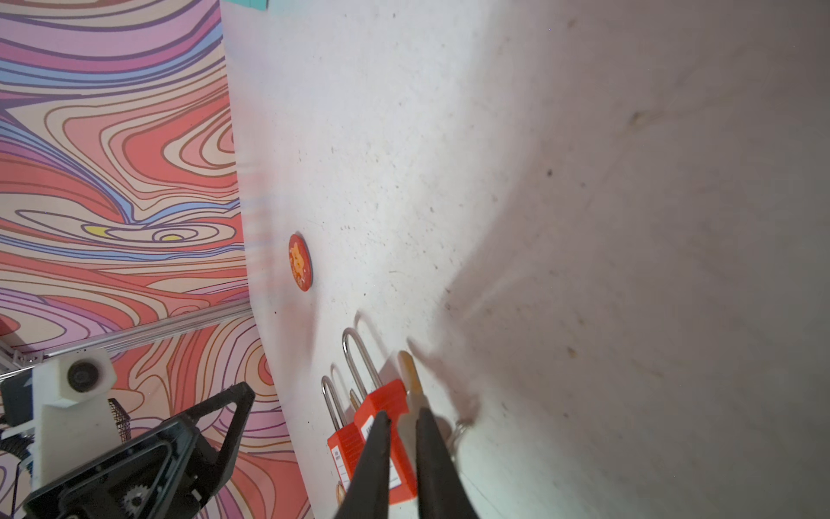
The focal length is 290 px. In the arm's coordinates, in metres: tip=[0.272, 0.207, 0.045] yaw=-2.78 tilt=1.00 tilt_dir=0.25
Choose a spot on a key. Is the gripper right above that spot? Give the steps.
Key: pixel (411, 373)
Where the gripper would land: (467, 381)
Gap right in the picture ≈ -0.026 m
Gap up in the picture ≈ -0.013 m (measured parallel to the ground, though from here the point appears above the landing spot)
Picture right, in the arm's axes = (cos(yaw), sin(yaw)) = (cos(-2.78), sin(-2.78)) = (-0.935, -0.354)
Picture up, in the arm's axes = (-sin(yaw), cos(yaw)) = (0.354, -0.935)
Move = gap right × picture right + gap up × picture up = -0.026 × (-0.935, -0.354) + (-0.013) × (0.354, -0.935) = (0.020, 0.021) m
Target = tip + move = (0.272, 0.207) + (0.020, 0.021) = (0.292, 0.228) m
Length of the move = √(0.020² + 0.021²) = 0.029 m
Lined up (within 0.02 m)? 0.029 ≥ 0.02, so no
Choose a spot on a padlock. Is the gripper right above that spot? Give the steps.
Padlock: pixel (386, 398)
Where the gripper would land: (467, 381)
Gap right in the picture ≈ -0.038 m
Gap up in the picture ≈ -0.034 m
Picture right, in the arm's axes = (cos(yaw), sin(yaw)) = (cos(-2.78), sin(-2.78)) = (-0.935, -0.354)
Picture up, in the arm's axes = (-sin(yaw), cos(yaw)) = (0.354, -0.935)
Move = gap right × picture right + gap up × picture up = -0.038 × (-0.935, -0.354) + (-0.034) × (0.354, -0.935) = (0.023, 0.045) m
Target = tip + move = (0.272, 0.207) + (0.023, 0.045) = (0.295, 0.252) m
Length of the move = √(0.023² + 0.045²) = 0.051 m
Lined up (within 0.02 m)? 0.051 ≥ 0.02, so no
